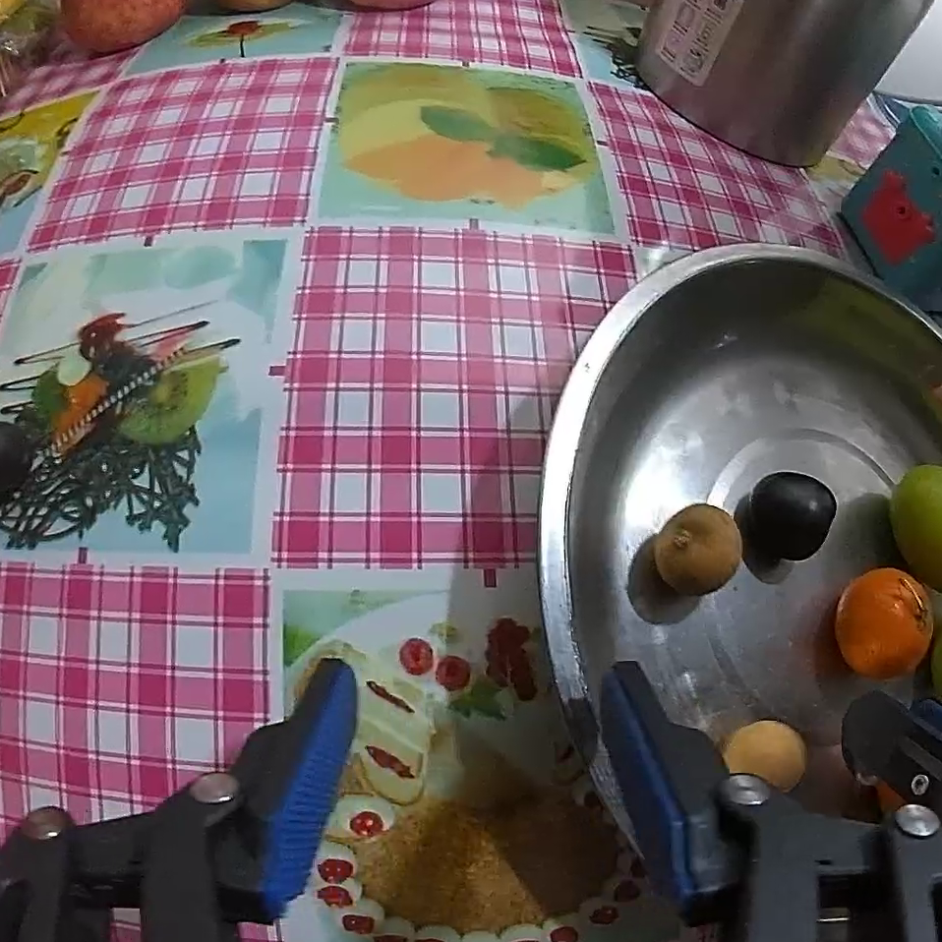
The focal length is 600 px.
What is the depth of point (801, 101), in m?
0.215
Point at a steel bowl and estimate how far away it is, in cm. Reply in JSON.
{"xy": [737, 364], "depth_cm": 20.0}
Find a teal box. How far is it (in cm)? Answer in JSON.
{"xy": [940, 227], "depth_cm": 18.5}
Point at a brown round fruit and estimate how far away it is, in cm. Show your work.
Location: (699, 542)
Edges: (665, 583), (731, 517)
Span in the image = sqrt((731 - 665)**2 + (583 - 517)**2) = 93 px
Physical span ~ 2.6 cm
Distance = focal length * physical span / span in the image = 600 * 2.6 / 93 = 16.8 cm
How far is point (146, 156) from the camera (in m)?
0.197
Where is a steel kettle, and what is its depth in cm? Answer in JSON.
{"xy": [797, 53], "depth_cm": 19.0}
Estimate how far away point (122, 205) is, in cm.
19.0
